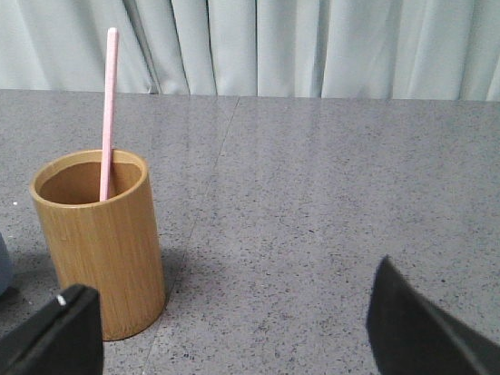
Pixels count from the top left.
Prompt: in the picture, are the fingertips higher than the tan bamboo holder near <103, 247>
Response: No.

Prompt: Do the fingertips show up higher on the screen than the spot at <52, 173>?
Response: No.

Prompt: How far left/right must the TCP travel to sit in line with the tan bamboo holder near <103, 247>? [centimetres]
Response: About 8.6 cm to the left.

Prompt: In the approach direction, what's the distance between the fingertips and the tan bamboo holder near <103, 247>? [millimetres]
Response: It's 175 mm.

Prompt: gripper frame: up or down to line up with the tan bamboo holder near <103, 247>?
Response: Move the gripper down.

